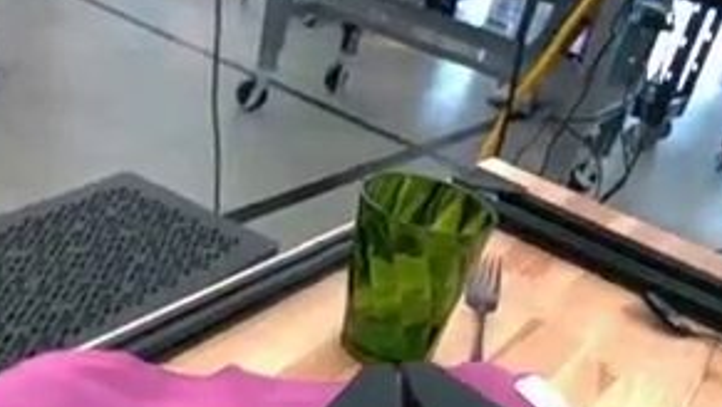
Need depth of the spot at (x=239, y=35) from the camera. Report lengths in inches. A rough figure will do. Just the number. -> 151
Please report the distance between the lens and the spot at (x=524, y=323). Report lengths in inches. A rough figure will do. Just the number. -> 25
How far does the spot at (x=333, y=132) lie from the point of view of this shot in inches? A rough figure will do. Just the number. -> 124
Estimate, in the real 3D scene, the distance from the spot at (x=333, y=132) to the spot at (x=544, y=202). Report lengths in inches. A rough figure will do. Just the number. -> 92
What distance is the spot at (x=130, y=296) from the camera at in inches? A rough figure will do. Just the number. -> 32
